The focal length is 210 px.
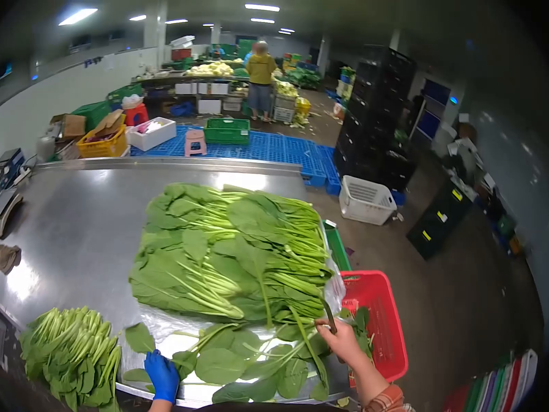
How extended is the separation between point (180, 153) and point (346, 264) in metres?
2.152

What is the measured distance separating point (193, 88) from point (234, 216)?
12.378ft

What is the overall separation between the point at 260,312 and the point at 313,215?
354 millimetres

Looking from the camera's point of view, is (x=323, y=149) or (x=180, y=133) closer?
(x=180, y=133)

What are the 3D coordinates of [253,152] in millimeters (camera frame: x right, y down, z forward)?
(-253, -643, 2494)

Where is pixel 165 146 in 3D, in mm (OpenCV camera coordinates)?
(-1394, -779, 2395)

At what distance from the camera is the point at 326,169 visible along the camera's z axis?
258.9 cm

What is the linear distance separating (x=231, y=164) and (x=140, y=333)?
3.005 ft

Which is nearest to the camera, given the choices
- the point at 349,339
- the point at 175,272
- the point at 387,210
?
the point at 349,339

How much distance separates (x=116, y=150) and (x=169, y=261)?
2.159 meters

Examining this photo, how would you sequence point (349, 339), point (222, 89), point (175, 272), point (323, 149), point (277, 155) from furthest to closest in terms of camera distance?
point (222, 89)
point (323, 149)
point (277, 155)
point (175, 272)
point (349, 339)

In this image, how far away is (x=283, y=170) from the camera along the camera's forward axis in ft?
3.809

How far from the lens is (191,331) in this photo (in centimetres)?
49.1

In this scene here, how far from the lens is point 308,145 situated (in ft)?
9.833

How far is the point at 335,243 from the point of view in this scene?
158.0 cm

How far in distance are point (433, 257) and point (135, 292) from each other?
8.632 feet

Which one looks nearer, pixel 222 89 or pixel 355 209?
pixel 355 209

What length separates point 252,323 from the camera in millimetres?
503

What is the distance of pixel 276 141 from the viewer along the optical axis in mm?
2919

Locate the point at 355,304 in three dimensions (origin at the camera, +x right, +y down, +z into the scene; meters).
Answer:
(0.516, 0.606, 1.145)

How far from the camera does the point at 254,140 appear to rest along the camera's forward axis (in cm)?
280.2

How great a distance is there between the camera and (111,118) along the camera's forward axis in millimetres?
1629
